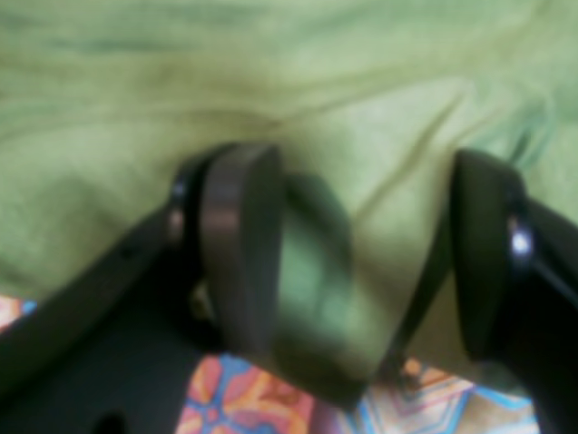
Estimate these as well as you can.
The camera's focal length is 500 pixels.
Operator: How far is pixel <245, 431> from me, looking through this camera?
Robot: ~7.0 inches.
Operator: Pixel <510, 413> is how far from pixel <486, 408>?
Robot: ~0.3 inches.
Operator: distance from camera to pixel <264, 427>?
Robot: ~6.9 inches.
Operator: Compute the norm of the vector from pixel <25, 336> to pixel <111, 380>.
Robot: ~0.5 inches.
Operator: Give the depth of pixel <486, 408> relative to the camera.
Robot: ~6.1 inches.
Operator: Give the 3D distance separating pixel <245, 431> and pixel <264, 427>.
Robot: ~0.3 inches.
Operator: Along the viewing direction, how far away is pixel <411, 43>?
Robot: ~5.3 inches.
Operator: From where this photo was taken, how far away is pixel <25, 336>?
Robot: ~2.7 inches.
